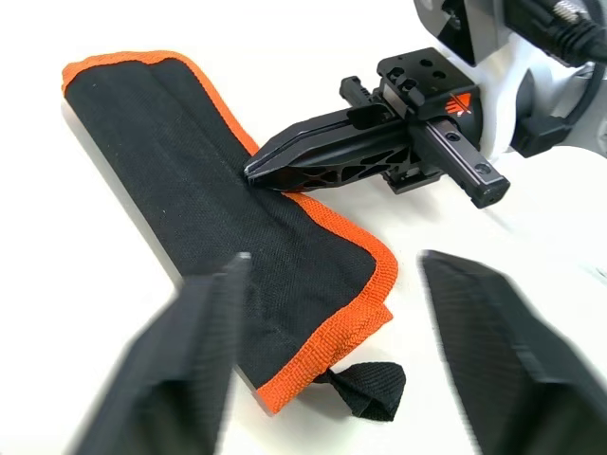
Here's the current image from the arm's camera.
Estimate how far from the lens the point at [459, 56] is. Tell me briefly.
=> Depth: 6.1 inches.
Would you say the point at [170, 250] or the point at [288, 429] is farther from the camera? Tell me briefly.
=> Probably the point at [170, 250].
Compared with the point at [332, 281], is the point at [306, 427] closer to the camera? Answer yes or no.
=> Yes.
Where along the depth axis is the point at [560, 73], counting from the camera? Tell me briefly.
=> 6.6 inches or so.
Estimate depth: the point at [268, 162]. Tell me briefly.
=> 6.8 inches or so.
